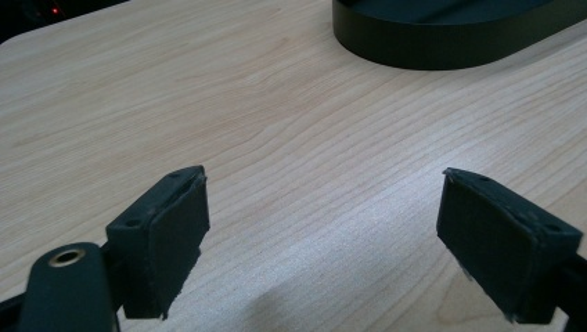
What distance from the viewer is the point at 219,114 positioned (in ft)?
0.656

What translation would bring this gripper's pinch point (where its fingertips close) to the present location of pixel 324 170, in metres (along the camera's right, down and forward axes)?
(0.007, -0.005, 0.044)

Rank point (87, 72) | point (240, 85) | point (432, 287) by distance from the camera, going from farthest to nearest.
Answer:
point (87, 72)
point (240, 85)
point (432, 287)

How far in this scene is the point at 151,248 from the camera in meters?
0.063

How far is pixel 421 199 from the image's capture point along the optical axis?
13.9 cm

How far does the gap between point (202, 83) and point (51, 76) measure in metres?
0.150

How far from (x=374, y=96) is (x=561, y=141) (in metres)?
0.099

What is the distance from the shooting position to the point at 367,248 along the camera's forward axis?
0.127 m

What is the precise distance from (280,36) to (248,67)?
0.049 metres

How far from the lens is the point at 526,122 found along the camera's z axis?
0.162 m

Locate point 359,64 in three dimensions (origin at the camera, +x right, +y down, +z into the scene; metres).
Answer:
(0.048, -0.074, 0.218)

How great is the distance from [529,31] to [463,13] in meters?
0.061

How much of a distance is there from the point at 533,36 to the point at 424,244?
17.7 cm

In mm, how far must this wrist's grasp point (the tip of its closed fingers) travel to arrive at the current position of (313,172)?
45

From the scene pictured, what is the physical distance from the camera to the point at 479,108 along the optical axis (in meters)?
0.173

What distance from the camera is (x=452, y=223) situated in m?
0.085

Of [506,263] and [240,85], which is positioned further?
[240,85]

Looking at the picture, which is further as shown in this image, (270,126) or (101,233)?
(270,126)

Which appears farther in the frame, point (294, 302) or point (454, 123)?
point (454, 123)

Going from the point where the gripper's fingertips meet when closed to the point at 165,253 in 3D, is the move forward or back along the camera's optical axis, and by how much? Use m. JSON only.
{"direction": "back", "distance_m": 0.045}

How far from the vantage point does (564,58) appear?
190 mm

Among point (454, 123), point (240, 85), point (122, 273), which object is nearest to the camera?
point (122, 273)

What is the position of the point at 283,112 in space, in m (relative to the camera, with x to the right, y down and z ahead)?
(-0.007, -0.034, 0.193)

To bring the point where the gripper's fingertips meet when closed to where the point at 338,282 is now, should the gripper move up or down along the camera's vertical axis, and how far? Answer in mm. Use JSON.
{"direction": "down", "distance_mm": 39}

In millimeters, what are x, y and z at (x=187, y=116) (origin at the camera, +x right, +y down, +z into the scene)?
(-72, -33, 203)

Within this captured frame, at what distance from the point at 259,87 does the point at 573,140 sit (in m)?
0.182

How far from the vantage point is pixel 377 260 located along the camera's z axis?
0.406ft
